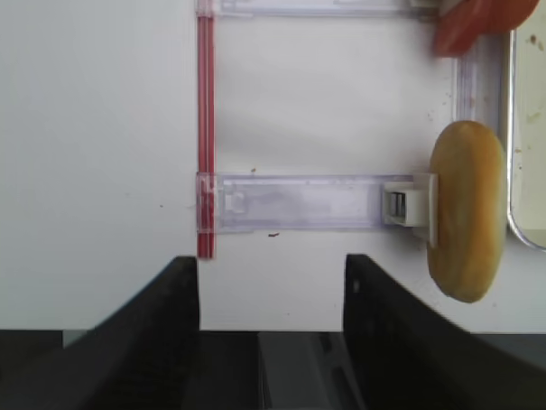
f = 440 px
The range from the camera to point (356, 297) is 106 millimetres.
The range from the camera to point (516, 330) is 303 millimetres.
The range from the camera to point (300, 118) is 284 millimetres.
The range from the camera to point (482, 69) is 283 millimetres.
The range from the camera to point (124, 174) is 285 millimetres.
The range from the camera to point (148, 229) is 290 millimetres.
